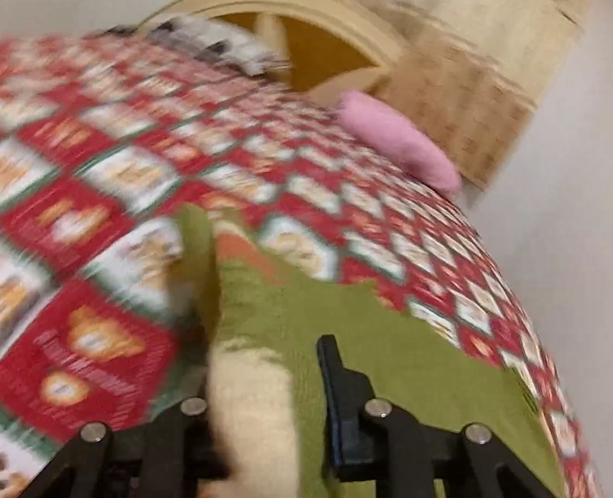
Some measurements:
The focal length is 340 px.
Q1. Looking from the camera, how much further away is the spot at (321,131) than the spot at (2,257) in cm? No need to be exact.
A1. 72 centimetres

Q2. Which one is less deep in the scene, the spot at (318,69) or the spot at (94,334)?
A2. the spot at (94,334)

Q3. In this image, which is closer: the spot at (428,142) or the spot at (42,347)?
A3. the spot at (42,347)

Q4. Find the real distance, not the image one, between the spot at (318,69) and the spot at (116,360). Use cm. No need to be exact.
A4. 151 centimetres

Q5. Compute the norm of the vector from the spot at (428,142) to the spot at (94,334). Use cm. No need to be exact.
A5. 121 centimetres

